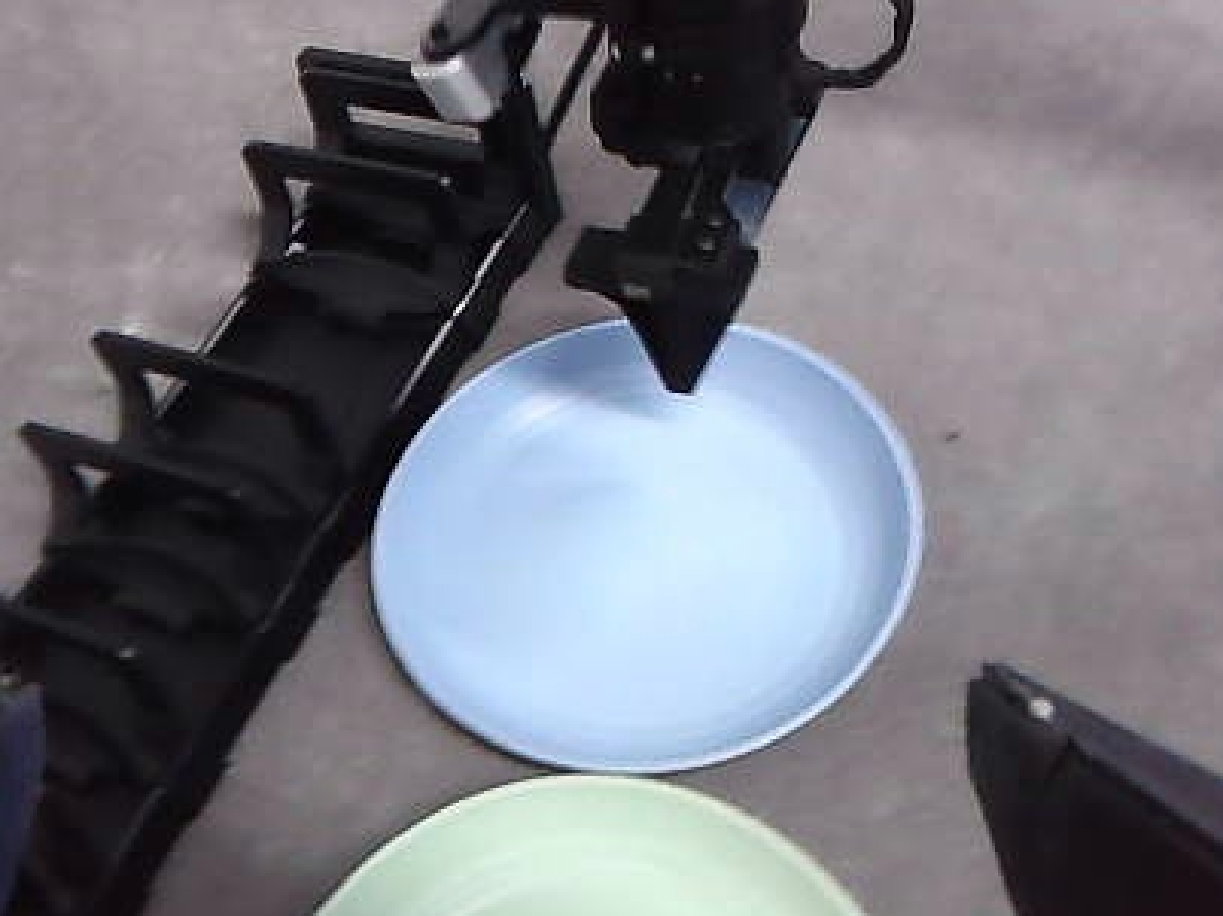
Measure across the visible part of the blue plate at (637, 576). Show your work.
Physical size ≈ 20.4 cm
Opposite edges: (372, 547), (920, 547)
Size in the image = 920 - 372 = 548 px
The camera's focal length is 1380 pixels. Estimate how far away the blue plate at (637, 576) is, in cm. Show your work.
Distance = focal length * physical size / size in the image = 1380 * 20.4 / 548 = 51.4 cm
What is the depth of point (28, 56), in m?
0.822
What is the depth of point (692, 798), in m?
0.445
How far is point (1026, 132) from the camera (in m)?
0.615
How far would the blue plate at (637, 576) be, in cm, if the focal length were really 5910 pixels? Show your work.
Distance = focal length * physical size / size in the image = 5910 * 20.4 / 548 = 220.0 cm
